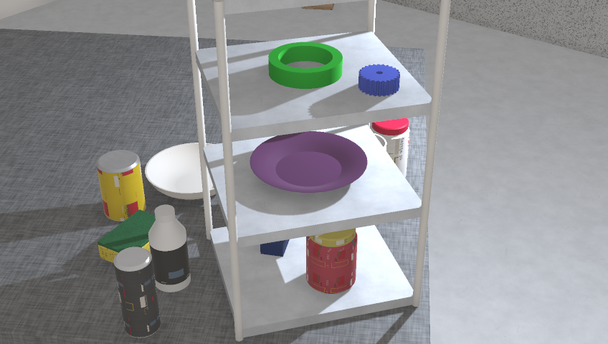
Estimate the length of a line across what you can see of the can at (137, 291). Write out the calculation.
Physical size ≈ 5.2 cm
Endpoints: (119, 294), (155, 289)
Apparent size = √((155 - 119)² + (294 - 289)²) = 36 px
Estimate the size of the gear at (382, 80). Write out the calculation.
Physical size ≈ 5.3 cm
Endpoints: (358, 80), (399, 80)
Apparent size = 399 - 358 = 41 px
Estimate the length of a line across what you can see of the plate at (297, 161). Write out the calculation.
Physical size ≈ 17.7 cm
Endpoints: (249, 161), (367, 161)
Apparent size = 367 - 249 = 118 px
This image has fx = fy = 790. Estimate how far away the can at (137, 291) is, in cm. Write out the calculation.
Distance = focal length · physical size / apparent size = 790 · 5.2 / 36 = 114.1 cm
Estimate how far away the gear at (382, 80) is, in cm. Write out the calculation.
Distance = focal length · physical size / apparent size = 790 · 5.3 / 41 = 102.1 cm
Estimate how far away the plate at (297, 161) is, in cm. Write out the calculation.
Distance = focal length · physical size / apparent size = 790 · 17.7 / 118 = 118.5 cm
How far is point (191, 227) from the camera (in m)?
1.395
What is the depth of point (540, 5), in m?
3.844
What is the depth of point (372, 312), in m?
1.210
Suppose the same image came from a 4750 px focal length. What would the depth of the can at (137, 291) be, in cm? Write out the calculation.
Distance = focal length · physical size / apparent size = 4750 · 5.2 / 36 = 686.1 cm
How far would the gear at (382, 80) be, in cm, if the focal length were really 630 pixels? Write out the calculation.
Distance = focal length · physical size / apparent size = 630 · 5.3 / 41 = 81.4 cm
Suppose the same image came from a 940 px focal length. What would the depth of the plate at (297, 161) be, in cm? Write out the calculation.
Distance = focal length · physical size / apparent size = 940 · 17.7 / 118 = 141.0 cm
